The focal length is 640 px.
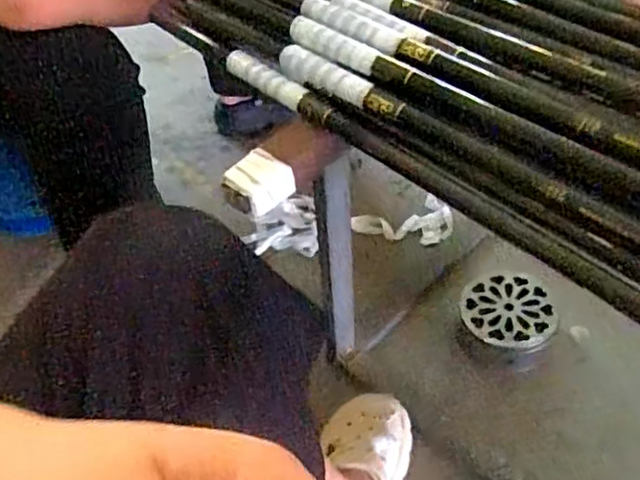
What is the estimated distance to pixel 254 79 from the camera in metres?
0.499

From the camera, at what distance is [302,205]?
110.4 centimetres

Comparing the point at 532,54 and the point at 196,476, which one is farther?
the point at 532,54

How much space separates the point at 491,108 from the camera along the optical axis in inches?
16.17

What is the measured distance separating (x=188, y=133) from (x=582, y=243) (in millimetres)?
1042

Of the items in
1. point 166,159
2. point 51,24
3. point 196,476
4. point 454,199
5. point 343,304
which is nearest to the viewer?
point 196,476

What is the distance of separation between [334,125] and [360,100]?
0.026m

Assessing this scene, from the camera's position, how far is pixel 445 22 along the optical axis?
480 mm

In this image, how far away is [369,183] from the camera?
3.628 ft

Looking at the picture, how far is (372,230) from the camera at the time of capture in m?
1.066

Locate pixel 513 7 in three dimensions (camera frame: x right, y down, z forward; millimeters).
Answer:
(147, -177, 481)

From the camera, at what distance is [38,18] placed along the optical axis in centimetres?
63.4

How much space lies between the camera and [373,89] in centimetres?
44.1

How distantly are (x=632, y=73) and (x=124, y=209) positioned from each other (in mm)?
666

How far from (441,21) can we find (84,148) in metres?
0.539

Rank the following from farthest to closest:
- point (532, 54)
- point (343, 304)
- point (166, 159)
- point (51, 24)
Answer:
point (166, 159) > point (343, 304) > point (51, 24) > point (532, 54)

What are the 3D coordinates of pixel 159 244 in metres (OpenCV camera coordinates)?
(-0.219, 0.006, 0.879)

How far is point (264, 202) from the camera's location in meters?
0.445

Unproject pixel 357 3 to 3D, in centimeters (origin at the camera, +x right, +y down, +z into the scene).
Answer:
(2.9, -18.3, 49.2)

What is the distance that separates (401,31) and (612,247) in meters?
0.217

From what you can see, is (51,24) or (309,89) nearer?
(309,89)

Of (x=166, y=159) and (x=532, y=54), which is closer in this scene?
(x=532, y=54)

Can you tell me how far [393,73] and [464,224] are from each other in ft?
2.127
